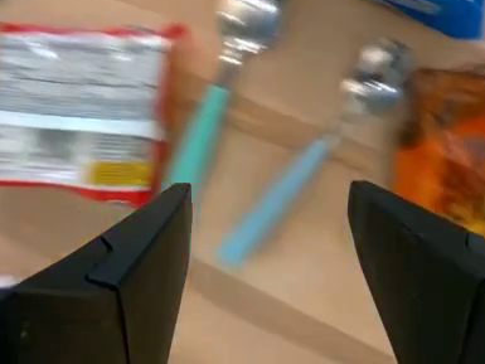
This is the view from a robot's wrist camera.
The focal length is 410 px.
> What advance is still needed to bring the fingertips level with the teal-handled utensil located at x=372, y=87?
Approx. 132 millimetres.
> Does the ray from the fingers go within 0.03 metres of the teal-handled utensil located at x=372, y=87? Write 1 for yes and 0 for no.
0
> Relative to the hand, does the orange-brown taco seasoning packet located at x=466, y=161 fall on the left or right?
Right.
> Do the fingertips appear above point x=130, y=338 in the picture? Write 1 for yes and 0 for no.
1.
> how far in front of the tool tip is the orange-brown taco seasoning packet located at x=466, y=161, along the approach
Approx. 91 millimetres.
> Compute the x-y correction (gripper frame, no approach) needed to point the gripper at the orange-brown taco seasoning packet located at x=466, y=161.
Right by 103 millimetres / down by 28 millimetres.
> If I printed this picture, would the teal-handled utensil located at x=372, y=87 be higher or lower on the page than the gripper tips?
Higher.
